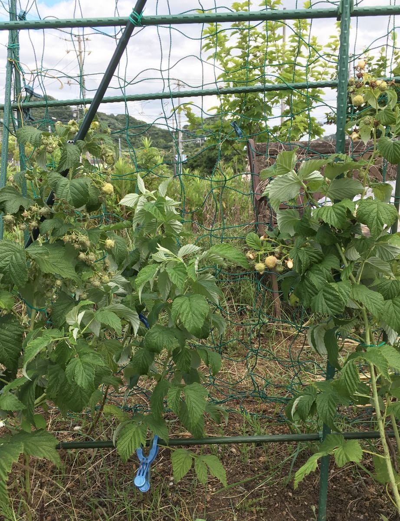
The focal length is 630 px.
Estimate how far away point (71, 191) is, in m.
1.031
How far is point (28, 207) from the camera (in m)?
1.077
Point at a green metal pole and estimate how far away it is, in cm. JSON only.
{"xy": [231, 440], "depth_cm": 121.1}
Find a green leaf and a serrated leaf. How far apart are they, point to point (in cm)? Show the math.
Green leaf: at (54, 259), depth ≈ 104.9 cm
Serrated leaf: at (195, 400), depth ≈ 106.9 cm
Offset across the image ≈ 33.4 cm
Depth offset = 106.9 - 104.9 = 2.0 cm
Straight-line distance = sqrt(offset across the image^2 + depth offset^2) = sqrt(33.4^2 + 2.0^2) = 33.5 cm
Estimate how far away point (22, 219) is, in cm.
109.1
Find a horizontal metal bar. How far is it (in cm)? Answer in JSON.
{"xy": [182, 93], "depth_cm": 131.8}
